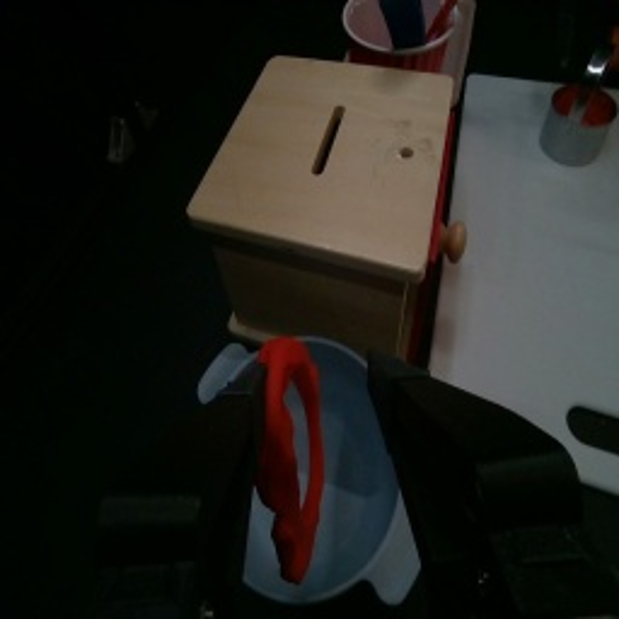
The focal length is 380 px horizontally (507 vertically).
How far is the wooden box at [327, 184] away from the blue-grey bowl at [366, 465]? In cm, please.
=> approx 13.4 centimetres
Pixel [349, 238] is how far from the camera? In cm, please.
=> Pixel [349, 238] sits about 20.9 centimetres away.
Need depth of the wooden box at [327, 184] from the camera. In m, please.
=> Somewhere near 0.229 metres.
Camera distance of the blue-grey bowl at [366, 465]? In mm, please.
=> The camera is 242 millimetres from the blue-grey bowl at [366, 465].
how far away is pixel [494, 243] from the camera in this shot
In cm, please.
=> Around 32.5 centimetres.
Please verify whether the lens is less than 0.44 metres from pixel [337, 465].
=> Yes
